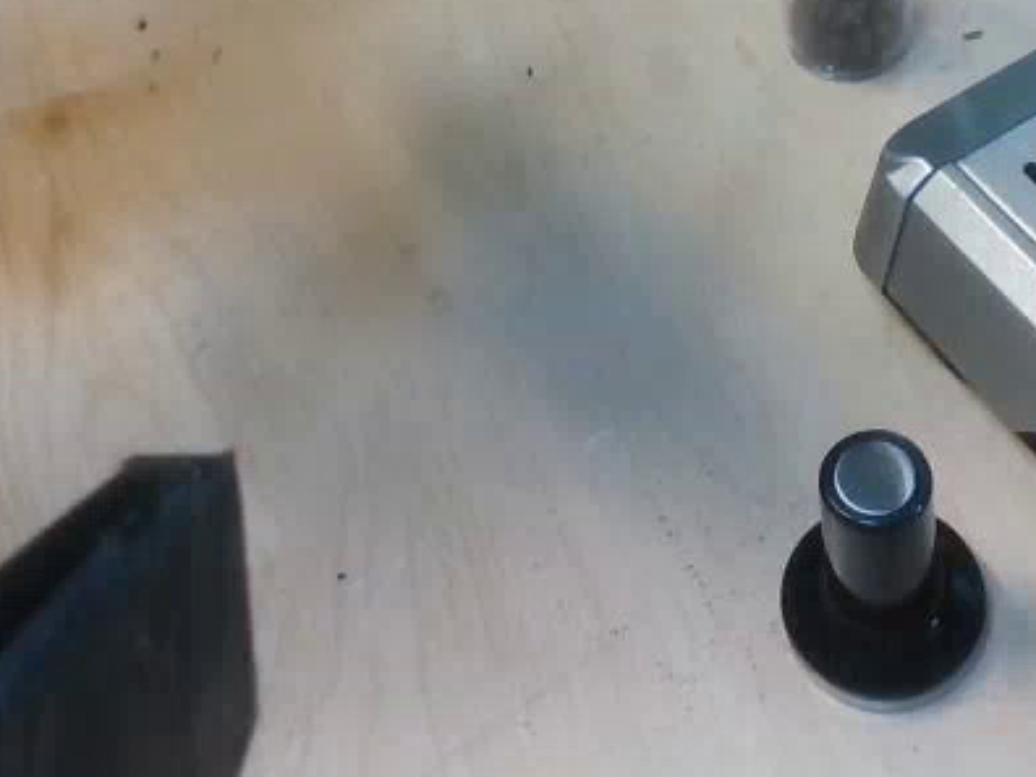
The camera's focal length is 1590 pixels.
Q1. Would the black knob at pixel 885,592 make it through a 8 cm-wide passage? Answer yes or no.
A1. yes

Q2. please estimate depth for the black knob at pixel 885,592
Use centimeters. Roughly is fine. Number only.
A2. 37

